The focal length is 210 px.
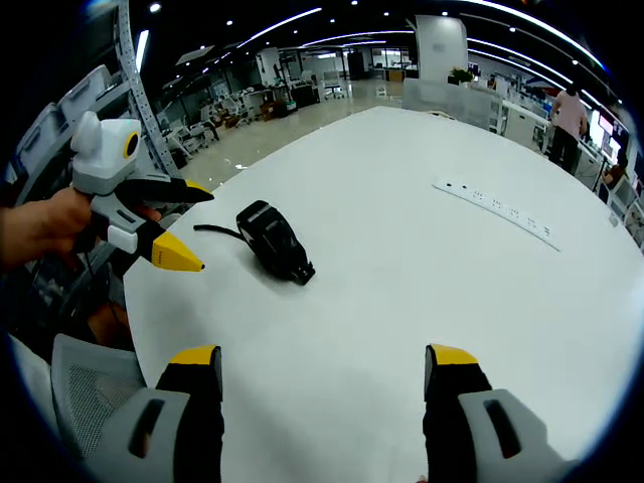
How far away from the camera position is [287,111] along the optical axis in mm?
3789

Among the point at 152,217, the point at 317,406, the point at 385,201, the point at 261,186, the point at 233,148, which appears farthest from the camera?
the point at 233,148

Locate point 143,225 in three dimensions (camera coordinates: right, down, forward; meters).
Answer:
(-0.163, -0.020, 0.138)

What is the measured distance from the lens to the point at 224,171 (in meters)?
2.46

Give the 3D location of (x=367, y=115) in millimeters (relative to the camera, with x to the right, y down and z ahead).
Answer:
(164, -526, 711)

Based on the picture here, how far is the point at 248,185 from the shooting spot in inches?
17.71

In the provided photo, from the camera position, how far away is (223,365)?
0.20 m

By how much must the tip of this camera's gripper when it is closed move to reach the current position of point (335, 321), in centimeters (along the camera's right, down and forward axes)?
(0.6, 1.7, 9.5)

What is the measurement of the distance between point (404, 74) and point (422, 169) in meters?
5.79

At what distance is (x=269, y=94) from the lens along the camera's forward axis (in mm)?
3712

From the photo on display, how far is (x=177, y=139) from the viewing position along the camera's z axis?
2.95 m

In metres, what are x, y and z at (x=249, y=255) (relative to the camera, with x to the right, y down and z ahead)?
(-0.115, 0.010, 0.305)

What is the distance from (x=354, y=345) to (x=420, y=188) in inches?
11.59

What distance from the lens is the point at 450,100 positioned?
2.151ft

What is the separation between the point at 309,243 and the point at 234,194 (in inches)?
9.75

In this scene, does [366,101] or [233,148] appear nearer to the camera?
[233,148]

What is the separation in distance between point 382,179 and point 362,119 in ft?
1.50

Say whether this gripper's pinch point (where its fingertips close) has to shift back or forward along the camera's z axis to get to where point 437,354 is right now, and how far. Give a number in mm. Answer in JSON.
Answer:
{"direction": "back", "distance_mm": 42}

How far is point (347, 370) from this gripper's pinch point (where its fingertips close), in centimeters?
8.3

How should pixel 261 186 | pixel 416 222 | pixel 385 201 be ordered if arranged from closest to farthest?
pixel 416 222
pixel 385 201
pixel 261 186

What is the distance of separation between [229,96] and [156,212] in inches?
210.44

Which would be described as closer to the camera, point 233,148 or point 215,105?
point 233,148

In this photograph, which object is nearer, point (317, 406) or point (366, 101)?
point (317, 406)

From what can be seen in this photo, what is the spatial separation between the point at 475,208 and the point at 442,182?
0.291ft

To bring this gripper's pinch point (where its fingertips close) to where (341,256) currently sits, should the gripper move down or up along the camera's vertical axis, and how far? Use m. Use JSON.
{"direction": "up", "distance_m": 0.052}

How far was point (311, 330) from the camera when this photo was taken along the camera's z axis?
0.22m

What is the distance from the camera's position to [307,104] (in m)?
4.11
